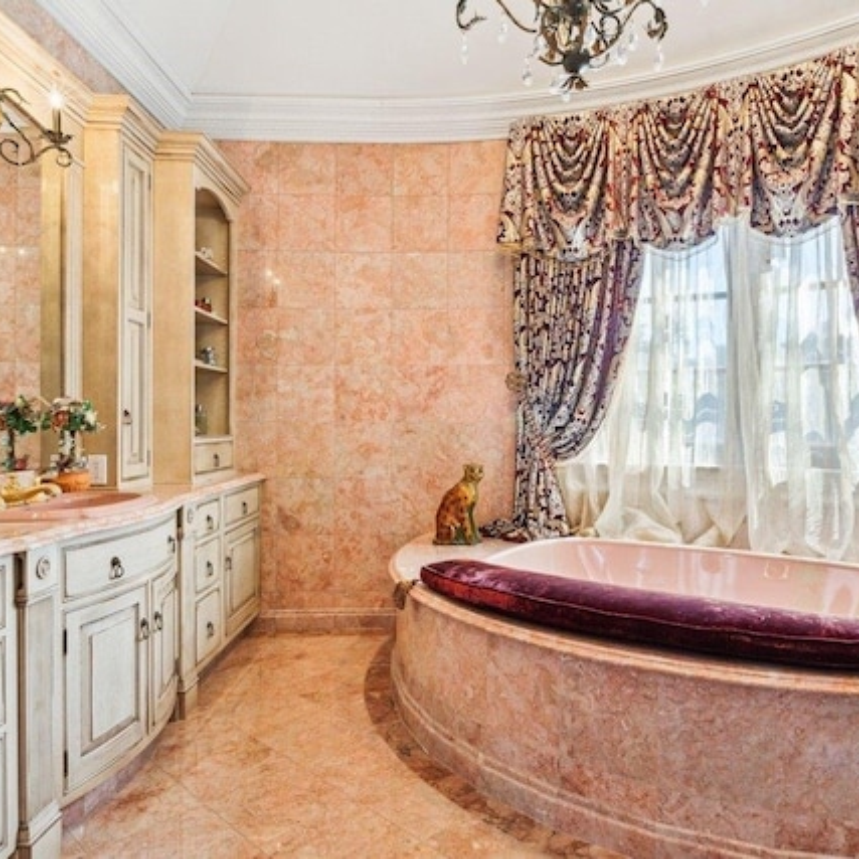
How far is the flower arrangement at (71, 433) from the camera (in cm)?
236.1
